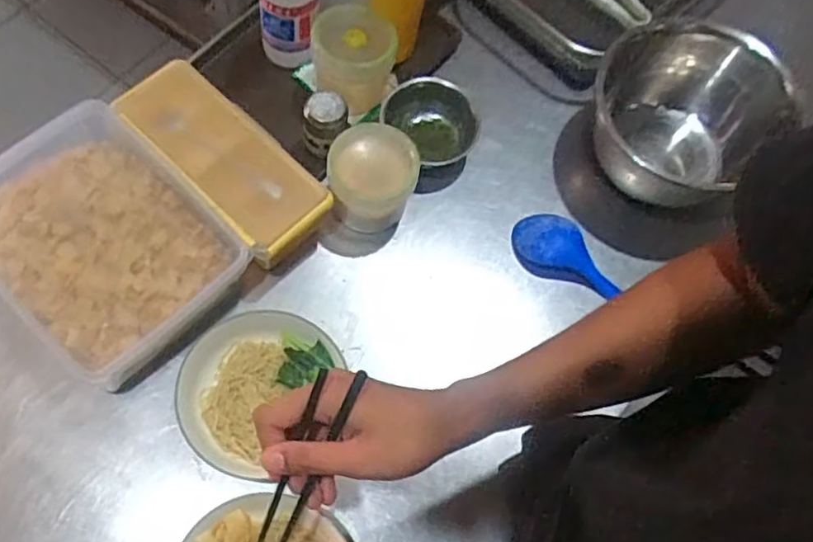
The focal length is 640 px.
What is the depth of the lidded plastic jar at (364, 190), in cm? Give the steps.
Edge pixels: (368, 122), (368, 254)
True span ≈ 15.5 cm
Span in pixels = 254 - 122 = 132 px
Depth = focal length * true span / span in pixels = 640 * 15.5 / 132 = 75.2 cm
